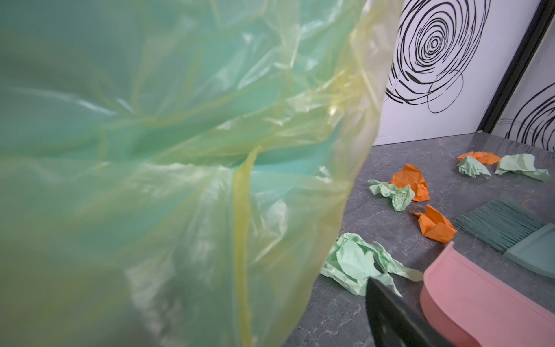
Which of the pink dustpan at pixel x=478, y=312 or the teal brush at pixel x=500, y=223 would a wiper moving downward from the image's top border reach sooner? the teal brush
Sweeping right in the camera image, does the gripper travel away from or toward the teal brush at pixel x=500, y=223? toward
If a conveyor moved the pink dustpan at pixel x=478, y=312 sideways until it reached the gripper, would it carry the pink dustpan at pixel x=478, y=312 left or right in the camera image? left
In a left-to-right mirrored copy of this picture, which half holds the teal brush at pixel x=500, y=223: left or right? left
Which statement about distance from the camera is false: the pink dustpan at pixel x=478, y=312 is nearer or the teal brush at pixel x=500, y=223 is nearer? the teal brush is nearer
